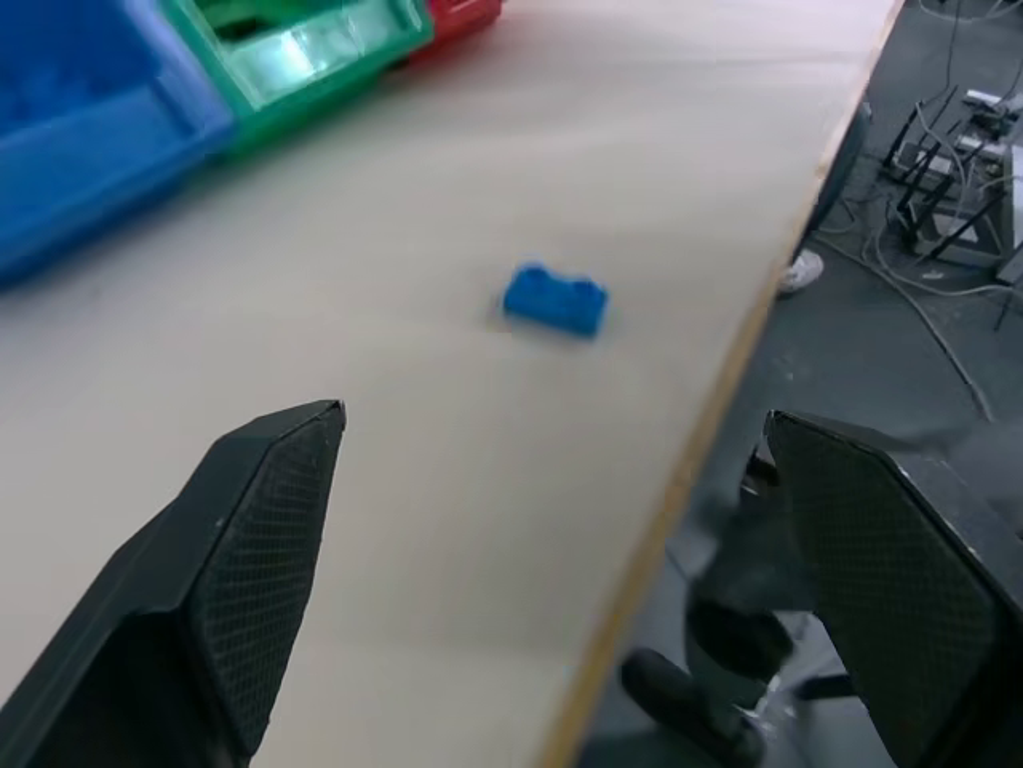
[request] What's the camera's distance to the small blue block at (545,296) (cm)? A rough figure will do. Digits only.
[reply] 20
